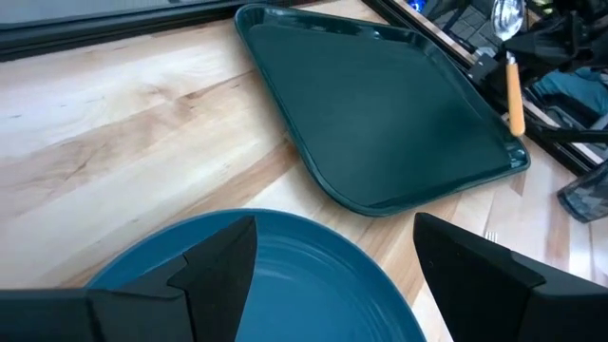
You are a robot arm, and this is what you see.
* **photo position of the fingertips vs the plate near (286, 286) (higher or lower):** Higher
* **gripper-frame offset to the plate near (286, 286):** 27 mm to the left; 114 mm down; 106 mm forward
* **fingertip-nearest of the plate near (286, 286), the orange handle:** The plate
